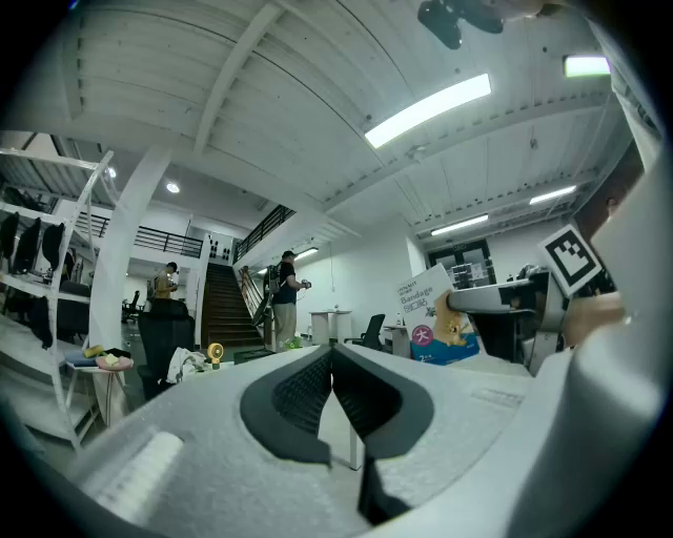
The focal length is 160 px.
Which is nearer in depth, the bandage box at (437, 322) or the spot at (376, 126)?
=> bandage box at (437, 322)
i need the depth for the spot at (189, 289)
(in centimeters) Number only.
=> 412.2
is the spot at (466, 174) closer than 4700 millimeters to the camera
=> Yes
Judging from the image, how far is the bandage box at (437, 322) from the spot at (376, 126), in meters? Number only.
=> 1.552
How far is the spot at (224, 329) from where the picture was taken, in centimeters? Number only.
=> 303.8
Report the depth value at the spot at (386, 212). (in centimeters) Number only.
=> 303.0
